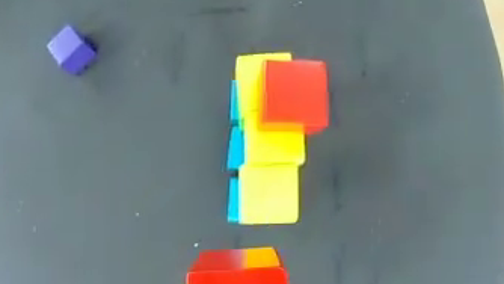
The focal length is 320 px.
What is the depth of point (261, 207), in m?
0.164
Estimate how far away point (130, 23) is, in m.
0.254
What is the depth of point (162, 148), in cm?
25.2
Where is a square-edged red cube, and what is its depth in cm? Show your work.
Location: (293, 83)
Edges: (261, 96), (328, 96)
Size in the image = 328 − 261 = 67 px
Actual size ≈ 3.0 cm
Distance = focal length × actual size / size in the image = 320 × 3.0 / 67 = 14.3 cm
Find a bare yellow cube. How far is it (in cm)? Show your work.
Location: (266, 188)
Edges: (268, 165), (268, 224)
Size in the image = 224 − 165 = 59 px
Actual size ≈ 3.0 cm
Distance = focal length × actual size / size in the image = 320 × 3.0 / 59 = 16.3 cm
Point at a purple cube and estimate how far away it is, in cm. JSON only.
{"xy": [71, 52], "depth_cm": 22.2}
